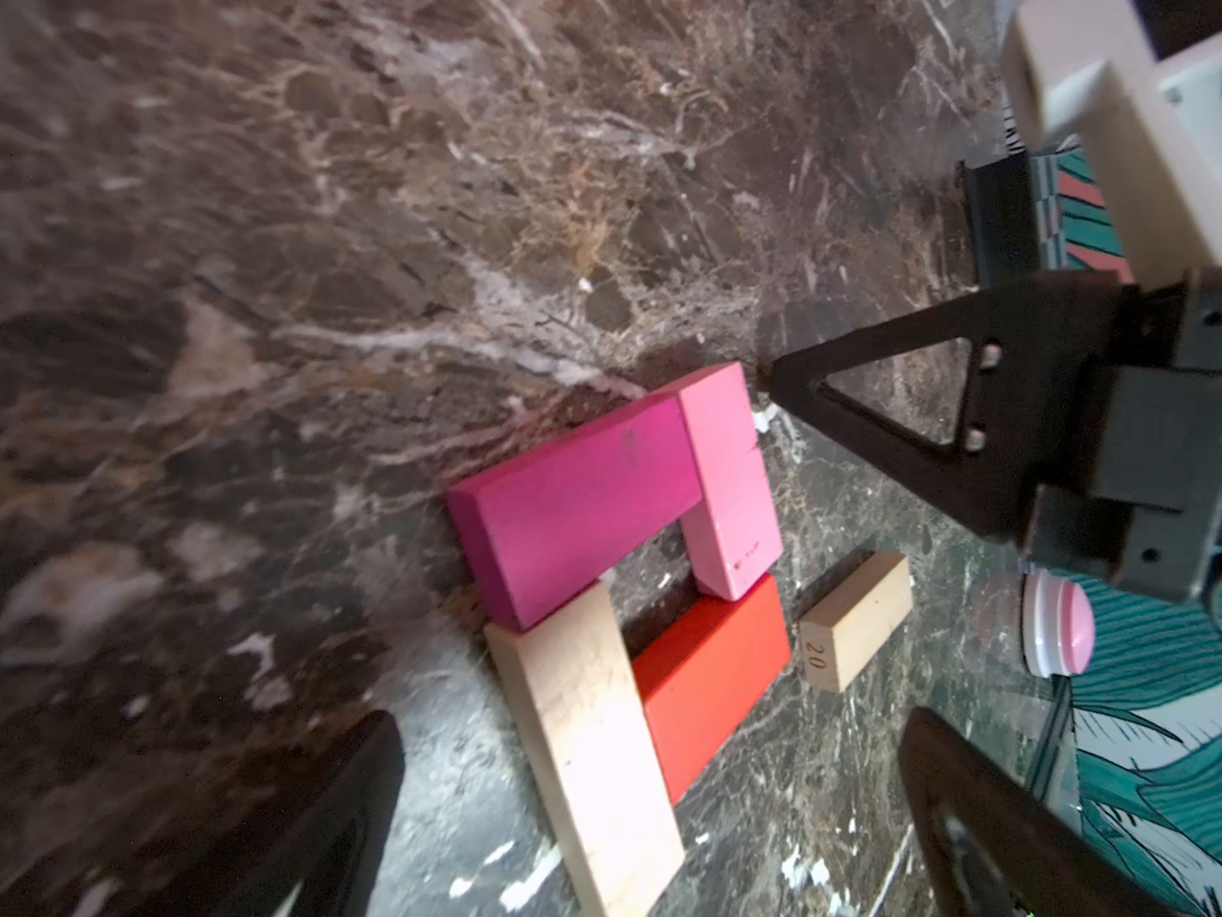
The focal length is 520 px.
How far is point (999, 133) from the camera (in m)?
0.45
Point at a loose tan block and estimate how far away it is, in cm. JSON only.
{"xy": [856, 618], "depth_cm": 20.2}
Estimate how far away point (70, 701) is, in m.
0.07
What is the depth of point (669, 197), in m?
0.16
